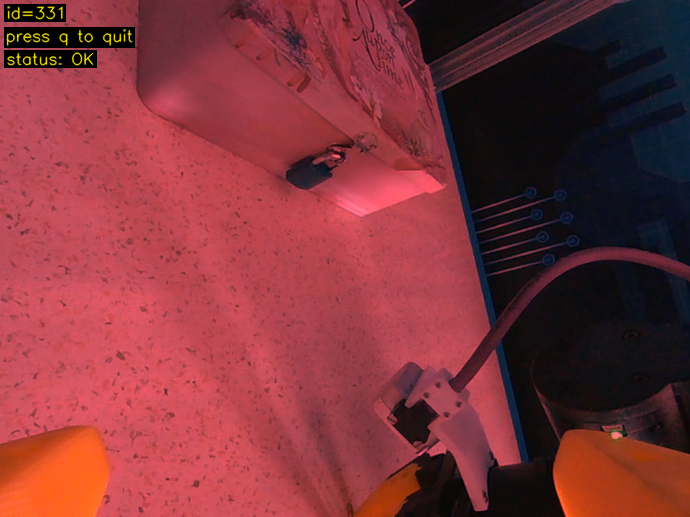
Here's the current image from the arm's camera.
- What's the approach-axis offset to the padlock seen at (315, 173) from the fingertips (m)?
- ~0.258 metres
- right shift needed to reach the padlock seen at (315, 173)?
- no
